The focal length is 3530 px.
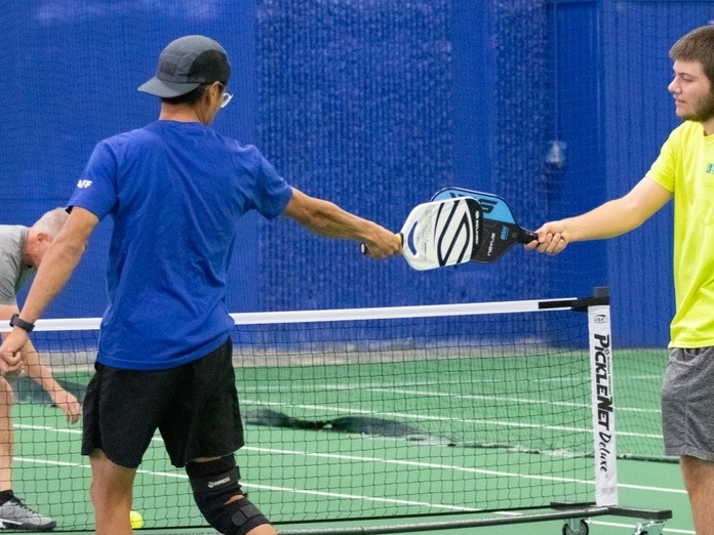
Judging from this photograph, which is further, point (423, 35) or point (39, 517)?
point (423, 35)

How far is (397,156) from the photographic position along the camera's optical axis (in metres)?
35.0

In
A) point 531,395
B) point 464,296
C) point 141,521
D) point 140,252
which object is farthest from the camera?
point 464,296

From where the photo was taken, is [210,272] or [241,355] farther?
[241,355]

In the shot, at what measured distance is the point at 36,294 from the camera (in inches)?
391

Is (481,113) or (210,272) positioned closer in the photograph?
(210,272)

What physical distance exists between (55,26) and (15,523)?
1734 cm

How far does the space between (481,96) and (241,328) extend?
599 centimetres

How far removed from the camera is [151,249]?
32.9ft

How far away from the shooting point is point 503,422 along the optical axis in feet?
80.0

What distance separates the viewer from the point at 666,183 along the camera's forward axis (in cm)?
1153

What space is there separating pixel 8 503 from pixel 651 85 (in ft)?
65.3

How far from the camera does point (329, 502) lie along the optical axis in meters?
18.1

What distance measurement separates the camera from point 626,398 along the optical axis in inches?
1086

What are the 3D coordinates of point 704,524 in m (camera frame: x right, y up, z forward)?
(1.07, -0.79, 10.91)

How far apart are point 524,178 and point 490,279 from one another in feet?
4.05

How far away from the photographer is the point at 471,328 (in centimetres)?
3358

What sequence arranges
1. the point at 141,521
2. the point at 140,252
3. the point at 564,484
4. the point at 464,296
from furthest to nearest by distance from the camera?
the point at 464,296, the point at 564,484, the point at 141,521, the point at 140,252

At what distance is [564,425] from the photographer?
2424 cm

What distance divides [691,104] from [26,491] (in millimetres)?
8663

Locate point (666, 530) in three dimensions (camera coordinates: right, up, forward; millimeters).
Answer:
(1409, -1199, 16102)

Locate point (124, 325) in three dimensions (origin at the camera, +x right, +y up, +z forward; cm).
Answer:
(-66, -16, 1002)

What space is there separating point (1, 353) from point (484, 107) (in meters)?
25.7
